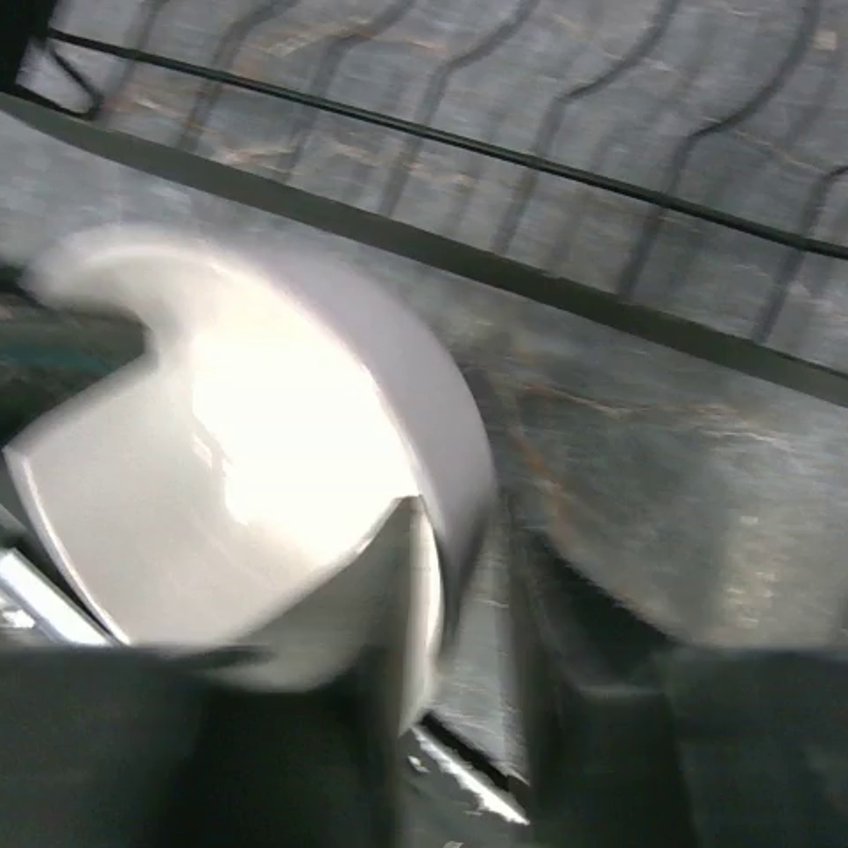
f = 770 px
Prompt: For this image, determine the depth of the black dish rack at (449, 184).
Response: 0.237 meters

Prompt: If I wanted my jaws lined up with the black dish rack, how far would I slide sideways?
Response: Left 0.005 meters

